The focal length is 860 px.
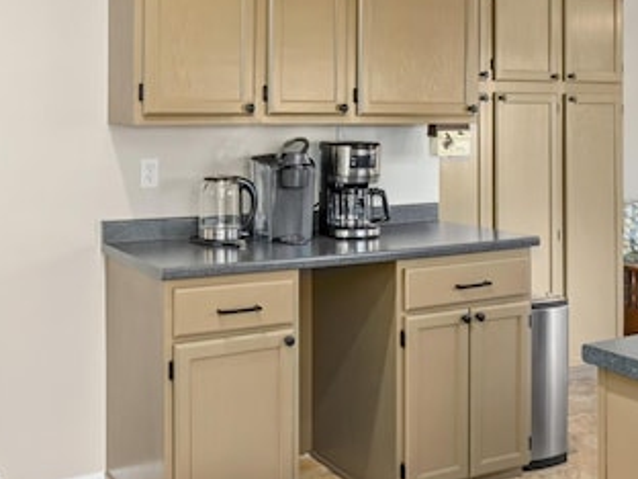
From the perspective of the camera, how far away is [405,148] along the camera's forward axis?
3.84 metres

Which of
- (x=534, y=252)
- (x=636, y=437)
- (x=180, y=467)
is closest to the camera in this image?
(x=636, y=437)

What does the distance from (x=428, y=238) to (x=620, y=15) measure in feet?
7.48

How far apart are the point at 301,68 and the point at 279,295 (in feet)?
2.86

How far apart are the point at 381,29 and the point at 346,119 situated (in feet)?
1.24

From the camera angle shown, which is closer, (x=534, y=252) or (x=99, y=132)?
(x=99, y=132)

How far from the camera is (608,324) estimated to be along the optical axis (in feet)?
16.3

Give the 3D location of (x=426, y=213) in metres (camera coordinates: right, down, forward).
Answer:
(0.47, -0.12, 3.92)

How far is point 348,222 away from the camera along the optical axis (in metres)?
3.39

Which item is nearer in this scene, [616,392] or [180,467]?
[616,392]

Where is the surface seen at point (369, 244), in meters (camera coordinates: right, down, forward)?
(0.18, 0.01, 3.18)

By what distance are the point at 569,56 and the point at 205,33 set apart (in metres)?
2.44

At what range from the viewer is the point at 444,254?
125 inches

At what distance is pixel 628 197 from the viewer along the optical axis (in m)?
5.48

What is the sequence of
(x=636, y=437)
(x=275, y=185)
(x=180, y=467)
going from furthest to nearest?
(x=275, y=185) → (x=180, y=467) → (x=636, y=437)

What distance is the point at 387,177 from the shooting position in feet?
12.5

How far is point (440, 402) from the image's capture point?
3239 millimetres

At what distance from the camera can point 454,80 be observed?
3.53 m

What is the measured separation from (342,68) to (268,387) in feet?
3.98

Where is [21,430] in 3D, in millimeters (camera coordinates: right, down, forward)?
(-1068, 684, 3071)

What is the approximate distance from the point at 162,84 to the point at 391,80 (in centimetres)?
95

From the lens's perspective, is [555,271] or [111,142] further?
[555,271]

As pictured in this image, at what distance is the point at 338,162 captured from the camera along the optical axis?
11.2ft
